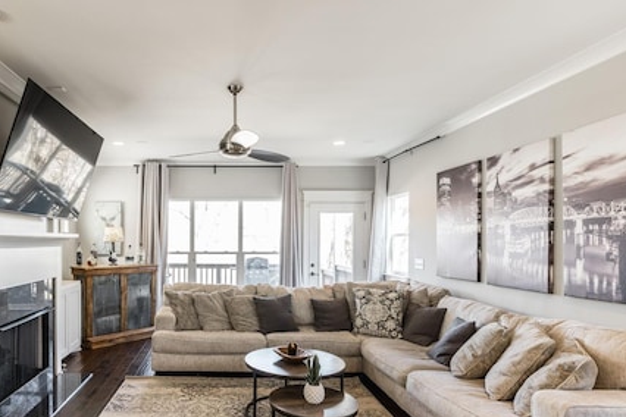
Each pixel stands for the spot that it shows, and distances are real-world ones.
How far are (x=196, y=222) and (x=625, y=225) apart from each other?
203 inches

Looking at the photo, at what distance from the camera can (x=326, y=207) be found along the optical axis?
6.68 meters

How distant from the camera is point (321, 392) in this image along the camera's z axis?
105 inches

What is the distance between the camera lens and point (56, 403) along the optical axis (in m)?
3.09

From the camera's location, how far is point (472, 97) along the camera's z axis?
13.3 ft

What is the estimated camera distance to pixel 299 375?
2.88m

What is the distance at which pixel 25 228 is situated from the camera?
11.2ft

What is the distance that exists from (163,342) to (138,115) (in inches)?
91.6

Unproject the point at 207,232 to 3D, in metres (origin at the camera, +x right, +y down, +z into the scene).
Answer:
(-1.69, 0.39, 6.44)

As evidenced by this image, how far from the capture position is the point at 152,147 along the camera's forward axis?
550 cm

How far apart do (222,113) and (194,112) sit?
0.92ft

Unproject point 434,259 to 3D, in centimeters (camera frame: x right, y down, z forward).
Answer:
(136, 60, 502)

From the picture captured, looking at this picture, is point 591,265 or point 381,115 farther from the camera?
point 381,115

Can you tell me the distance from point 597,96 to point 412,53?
125cm

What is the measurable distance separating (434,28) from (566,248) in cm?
180

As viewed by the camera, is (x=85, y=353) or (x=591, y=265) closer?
(x=591, y=265)

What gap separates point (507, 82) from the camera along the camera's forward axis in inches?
146

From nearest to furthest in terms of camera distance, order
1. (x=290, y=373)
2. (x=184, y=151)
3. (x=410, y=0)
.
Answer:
(x=410, y=0) → (x=290, y=373) → (x=184, y=151)

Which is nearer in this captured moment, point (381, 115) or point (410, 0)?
point (410, 0)

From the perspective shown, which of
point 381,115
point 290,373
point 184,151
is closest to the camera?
point 290,373

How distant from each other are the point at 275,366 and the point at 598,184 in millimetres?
2509

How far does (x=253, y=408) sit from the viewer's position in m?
3.12

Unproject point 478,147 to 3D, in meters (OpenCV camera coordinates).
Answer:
(1.55, -0.57, 4.36)
